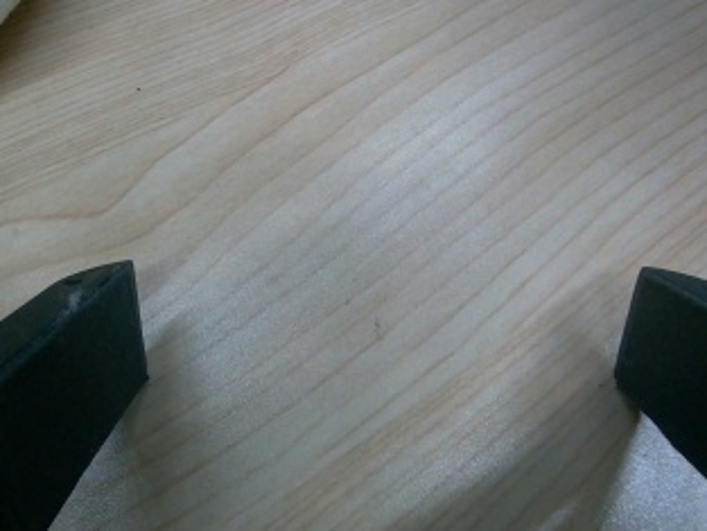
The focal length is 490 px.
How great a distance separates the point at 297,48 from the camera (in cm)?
13.3

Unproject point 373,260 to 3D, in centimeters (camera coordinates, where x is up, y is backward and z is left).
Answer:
(0.1, -10.6, -0.4)

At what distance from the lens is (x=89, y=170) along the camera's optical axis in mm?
113

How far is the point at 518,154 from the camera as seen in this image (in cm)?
12.0

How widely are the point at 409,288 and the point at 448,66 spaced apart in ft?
0.21

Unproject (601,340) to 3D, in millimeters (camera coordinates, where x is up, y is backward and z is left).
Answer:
(-15, -101, -50)

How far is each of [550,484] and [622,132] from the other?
0.09m

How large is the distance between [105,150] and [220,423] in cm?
7.2

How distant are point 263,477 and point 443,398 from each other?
37 millimetres

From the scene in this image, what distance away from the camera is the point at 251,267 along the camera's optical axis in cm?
10.5

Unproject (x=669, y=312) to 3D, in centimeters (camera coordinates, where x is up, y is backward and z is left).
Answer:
(-0.7, -7.6, -4.8)

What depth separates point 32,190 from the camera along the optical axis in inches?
4.35

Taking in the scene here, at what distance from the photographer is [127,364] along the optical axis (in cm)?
8.0

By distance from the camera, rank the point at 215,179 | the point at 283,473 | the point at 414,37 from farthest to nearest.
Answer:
1. the point at 414,37
2. the point at 215,179
3. the point at 283,473

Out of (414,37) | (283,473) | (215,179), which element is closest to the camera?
(283,473)

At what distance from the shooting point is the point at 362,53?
0.435 feet

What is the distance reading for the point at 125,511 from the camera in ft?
0.28

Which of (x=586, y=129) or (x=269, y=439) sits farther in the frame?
(x=586, y=129)

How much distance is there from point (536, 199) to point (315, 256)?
53mm

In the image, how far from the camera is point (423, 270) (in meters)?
0.11

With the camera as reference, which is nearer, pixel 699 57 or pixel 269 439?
pixel 269 439

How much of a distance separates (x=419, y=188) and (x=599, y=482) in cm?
6.9

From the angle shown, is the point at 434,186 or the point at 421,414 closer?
the point at 421,414
